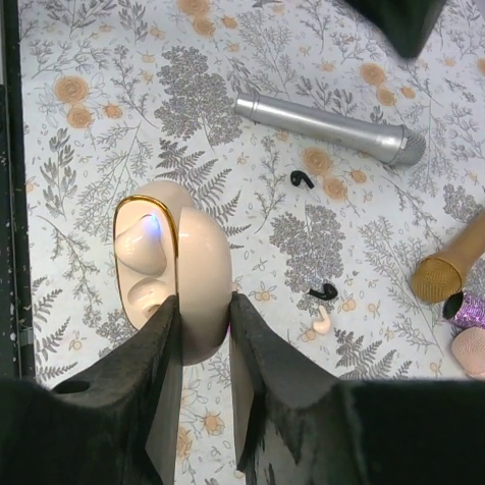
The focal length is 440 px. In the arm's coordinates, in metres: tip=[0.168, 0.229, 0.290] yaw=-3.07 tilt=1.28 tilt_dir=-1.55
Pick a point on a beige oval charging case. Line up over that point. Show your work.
Beige oval charging case: pixel (172, 250)
Spot straight below the gripper: (205, 303)
Offset right in the image ≈ -0.013 m
Offset up in the image ≈ 0.012 m
Image right, in the arm's axes = (cos(yaw), sin(yaw)) = (cos(-3.07), sin(-3.07)) = (-0.997, -0.072)
Image up, in the arm's axes = (-sin(yaw), cos(yaw)) = (0.072, -0.997)
Move = offset right * image right + offset up * image up = -0.013 * (-0.997, -0.072) + 0.012 * (0.072, -0.997) = (0.014, -0.011) m
New position = tip + move = (0.168, 0.229) + (0.014, -0.011) = (0.182, 0.218) m
Length of the move = sqrt(0.014^2 + (-0.011)^2) = 0.018 m
Lined up before moving (within 0.02 m)? 0.018 < 0.02, so yes
